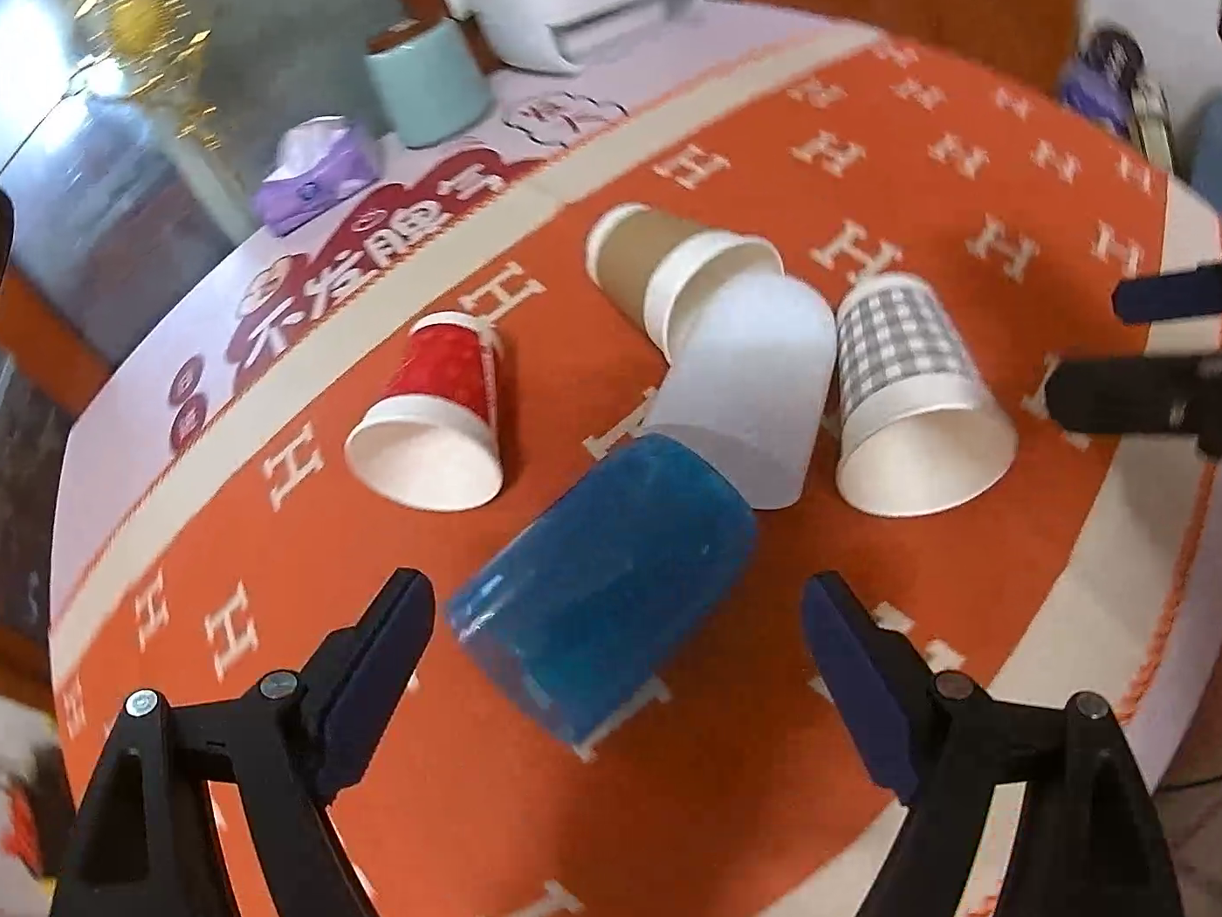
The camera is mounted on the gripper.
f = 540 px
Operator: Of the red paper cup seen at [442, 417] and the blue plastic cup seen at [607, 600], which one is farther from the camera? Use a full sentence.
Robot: Checking the blue plastic cup seen at [607, 600] against the red paper cup seen at [442, 417], the farther from the camera turns out to be the red paper cup.
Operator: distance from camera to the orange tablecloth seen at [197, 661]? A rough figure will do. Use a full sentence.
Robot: In this image, the depth of the orange tablecloth is roughly 0.23m.
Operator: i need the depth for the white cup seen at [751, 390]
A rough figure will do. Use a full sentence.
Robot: From the look of it, the white cup seen at [751, 390] is 0.19m from the camera.
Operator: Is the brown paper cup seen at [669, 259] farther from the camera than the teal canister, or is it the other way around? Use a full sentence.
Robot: In this photo, of the brown paper cup seen at [669, 259] and the teal canister, the more distant one is the teal canister.
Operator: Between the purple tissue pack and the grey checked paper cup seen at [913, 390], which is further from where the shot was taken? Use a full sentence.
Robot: Comparing the grey checked paper cup seen at [913, 390] with the purple tissue pack, the object at greater depth is the purple tissue pack.
